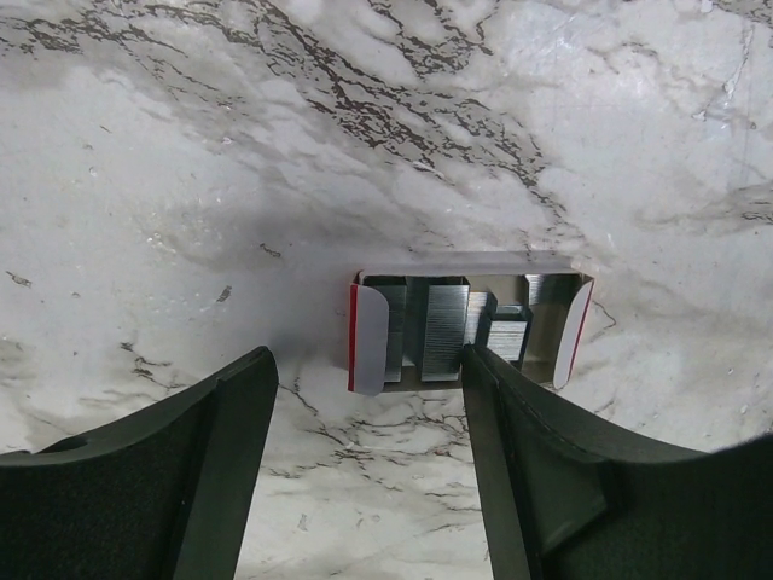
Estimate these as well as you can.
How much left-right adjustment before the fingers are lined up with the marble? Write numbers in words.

left four centimetres

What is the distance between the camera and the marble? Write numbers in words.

twelve centimetres

